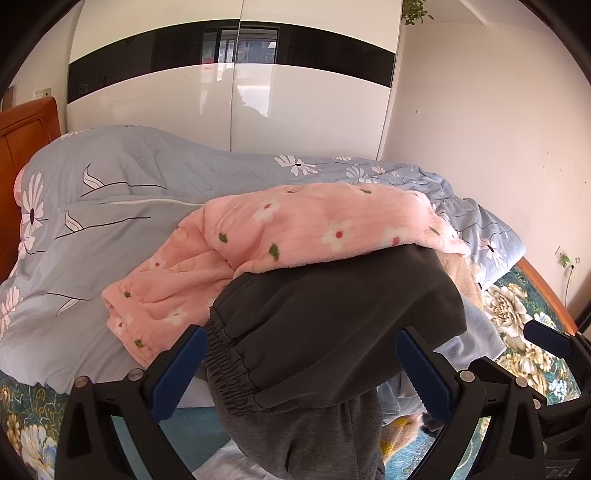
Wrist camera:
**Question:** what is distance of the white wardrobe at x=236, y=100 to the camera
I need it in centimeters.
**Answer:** It's about 99.0 centimeters away.

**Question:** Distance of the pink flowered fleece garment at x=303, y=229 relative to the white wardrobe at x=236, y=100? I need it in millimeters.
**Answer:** Around 1189 millimeters, point to point.

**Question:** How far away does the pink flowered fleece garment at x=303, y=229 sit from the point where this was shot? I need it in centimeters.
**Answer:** Looks like 22.3 centimeters.

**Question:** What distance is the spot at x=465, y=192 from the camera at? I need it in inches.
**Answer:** 69.1 inches, roughly.

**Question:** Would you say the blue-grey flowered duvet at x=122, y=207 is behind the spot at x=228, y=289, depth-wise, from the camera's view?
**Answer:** yes

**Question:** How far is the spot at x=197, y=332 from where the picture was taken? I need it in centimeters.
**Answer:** About 9.7 centimeters.

